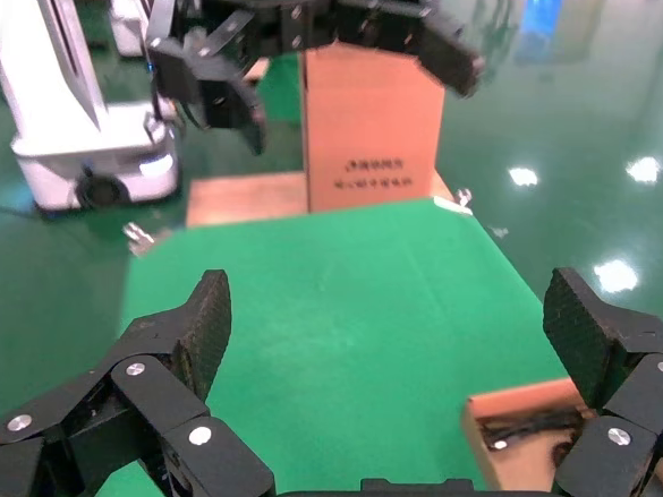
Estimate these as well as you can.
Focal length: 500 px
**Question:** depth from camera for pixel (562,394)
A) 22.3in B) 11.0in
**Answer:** A)

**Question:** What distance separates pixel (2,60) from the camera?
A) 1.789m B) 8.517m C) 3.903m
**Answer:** A)

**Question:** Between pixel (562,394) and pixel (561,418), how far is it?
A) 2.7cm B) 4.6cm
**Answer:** A)

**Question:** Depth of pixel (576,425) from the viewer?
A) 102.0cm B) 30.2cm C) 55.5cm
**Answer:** C)

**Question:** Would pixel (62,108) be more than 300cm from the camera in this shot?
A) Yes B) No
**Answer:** B)

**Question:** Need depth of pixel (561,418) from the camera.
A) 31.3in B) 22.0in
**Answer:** B)

